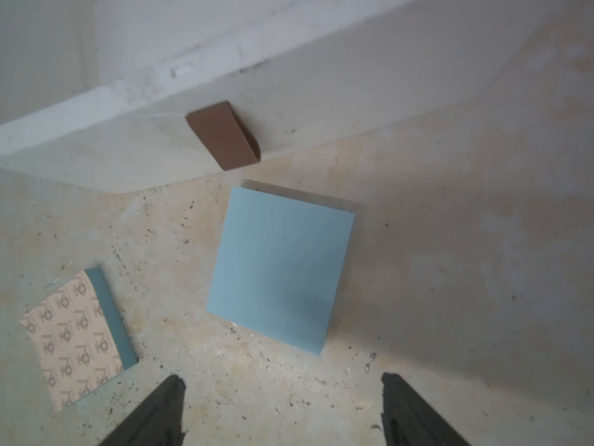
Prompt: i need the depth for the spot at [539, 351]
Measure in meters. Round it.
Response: 0.12

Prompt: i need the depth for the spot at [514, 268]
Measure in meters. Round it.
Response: 0.13

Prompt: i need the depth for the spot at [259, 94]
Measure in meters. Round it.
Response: 0.09

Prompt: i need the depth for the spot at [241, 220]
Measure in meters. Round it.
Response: 0.15

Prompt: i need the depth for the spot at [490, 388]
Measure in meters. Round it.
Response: 0.13

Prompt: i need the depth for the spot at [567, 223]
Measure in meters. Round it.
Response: 0.12

